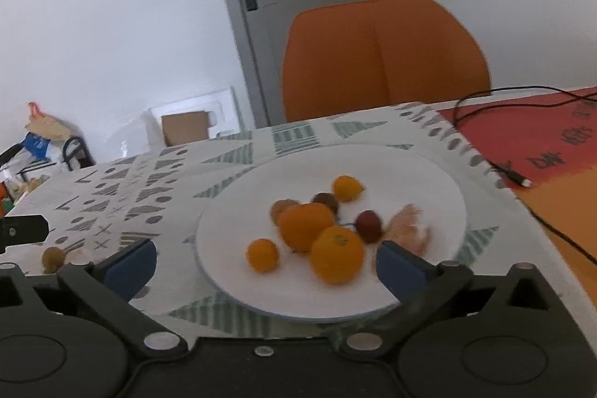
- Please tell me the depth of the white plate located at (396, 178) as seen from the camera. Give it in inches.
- About 11.3 in.
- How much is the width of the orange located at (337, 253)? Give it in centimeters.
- It measures about 3.7 cm.
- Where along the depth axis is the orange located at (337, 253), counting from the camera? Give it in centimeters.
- Maybe 21.0 cm.
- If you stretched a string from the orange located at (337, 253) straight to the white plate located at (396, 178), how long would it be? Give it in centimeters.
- Roughly 11.2 cm in a straight line.
